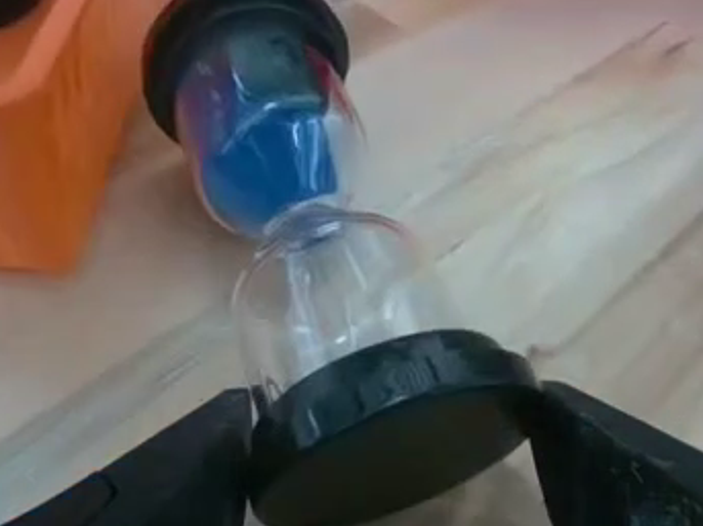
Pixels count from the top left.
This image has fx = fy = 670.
Distance from camera to the spot at <353, 267>: does it exceed 5.9 centimetres? Yes or no?
=> yes
Given the spot at <33, 3> and the spot at <154, 158>, return the one closer to the camera.
=> the spot at <154, 158>
Work out how far the spot at <652, 115> is from the camera's viewpoint. Measure in cm. No need to be exact. Write numbers in words.
=> twenty centimetres
